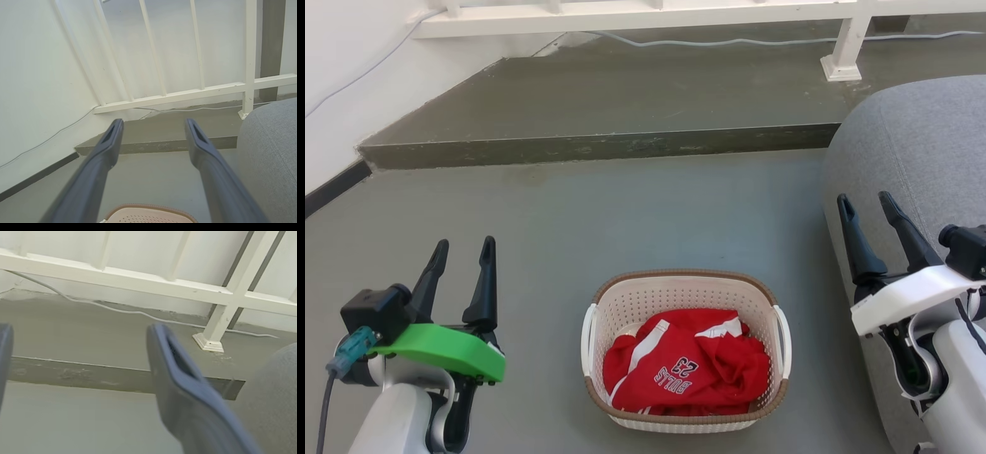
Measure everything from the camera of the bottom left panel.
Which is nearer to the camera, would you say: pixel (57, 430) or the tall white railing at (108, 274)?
Pixel (57, 430).
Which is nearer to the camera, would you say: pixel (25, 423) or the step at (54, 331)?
Pixel (25, 423).
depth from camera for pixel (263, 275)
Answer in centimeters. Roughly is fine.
111 cm.
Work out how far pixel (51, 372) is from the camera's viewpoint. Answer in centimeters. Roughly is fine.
71 cm.
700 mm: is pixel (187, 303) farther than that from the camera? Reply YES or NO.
YES.
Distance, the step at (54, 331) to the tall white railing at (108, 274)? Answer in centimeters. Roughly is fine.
19 cm.
